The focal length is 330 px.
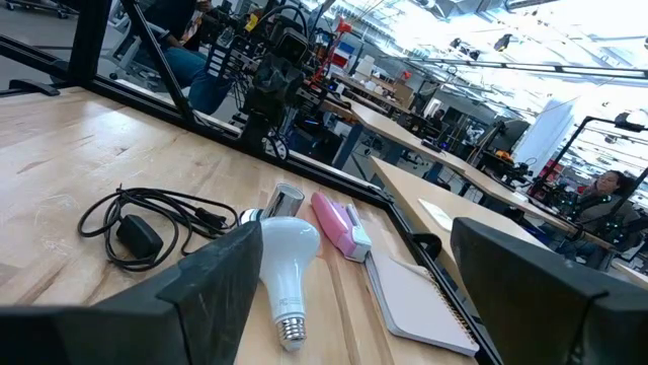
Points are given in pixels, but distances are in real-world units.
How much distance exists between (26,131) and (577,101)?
551.4 centimetres

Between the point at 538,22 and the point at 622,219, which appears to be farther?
the point at 538,22

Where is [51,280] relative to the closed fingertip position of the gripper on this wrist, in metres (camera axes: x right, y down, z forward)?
(-0.220, 0.057, 0.142)

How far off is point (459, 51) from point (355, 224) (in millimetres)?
5210

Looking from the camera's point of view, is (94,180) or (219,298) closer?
(219,298)

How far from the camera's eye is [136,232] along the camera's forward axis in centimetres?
32.4

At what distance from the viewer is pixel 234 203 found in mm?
506

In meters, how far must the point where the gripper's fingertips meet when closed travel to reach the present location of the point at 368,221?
0.597

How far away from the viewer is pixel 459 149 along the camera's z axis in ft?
13.692

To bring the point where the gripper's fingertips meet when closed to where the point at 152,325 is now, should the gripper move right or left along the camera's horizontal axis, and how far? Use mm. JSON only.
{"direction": "left", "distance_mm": 38}

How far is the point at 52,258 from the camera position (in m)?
0.269

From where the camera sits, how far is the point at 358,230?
21.12 inches

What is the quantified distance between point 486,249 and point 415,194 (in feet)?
3.166

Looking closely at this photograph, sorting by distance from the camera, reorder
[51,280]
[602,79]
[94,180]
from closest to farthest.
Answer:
[51,280]
[94,180]
[602,79]

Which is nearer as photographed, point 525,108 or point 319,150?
point 319,150

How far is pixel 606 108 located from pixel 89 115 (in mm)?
5424

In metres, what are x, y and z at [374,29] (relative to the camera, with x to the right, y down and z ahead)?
(0.767, -2.273, 4.900)

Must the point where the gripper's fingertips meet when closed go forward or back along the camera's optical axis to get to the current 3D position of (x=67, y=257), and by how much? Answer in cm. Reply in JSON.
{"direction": "forward", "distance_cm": 16.8}

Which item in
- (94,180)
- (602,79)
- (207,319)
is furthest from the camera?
(602,79)

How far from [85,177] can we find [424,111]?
181.93 inches

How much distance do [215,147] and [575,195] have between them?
11.732ft

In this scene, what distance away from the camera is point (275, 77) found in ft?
1.792

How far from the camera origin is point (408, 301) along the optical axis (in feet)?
1.470

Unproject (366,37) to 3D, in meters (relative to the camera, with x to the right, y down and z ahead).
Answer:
(0.650, -2.181, 4.935)

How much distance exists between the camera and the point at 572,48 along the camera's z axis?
4434 mm

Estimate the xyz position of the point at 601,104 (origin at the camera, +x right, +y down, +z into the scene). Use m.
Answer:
(3.573, -0.985, 4.165)

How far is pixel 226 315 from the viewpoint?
8.1cm
